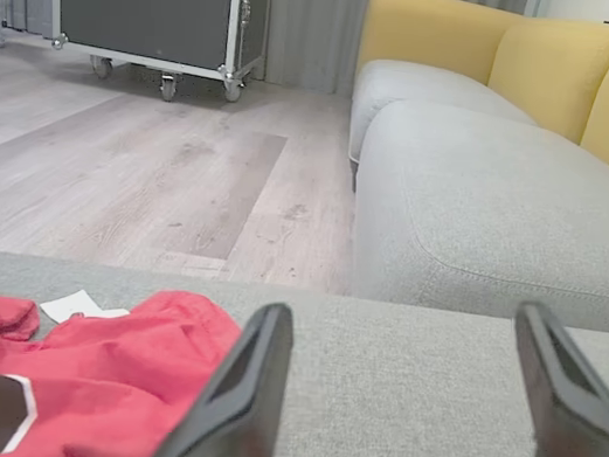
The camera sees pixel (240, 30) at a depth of 257.9 cm.
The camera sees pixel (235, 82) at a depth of 266.8 cm.
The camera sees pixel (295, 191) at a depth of 178.0 cm.
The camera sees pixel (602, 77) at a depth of 153.6 cm.
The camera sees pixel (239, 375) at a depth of 8.9 cm.
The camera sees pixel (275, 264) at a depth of 128.8 cm.
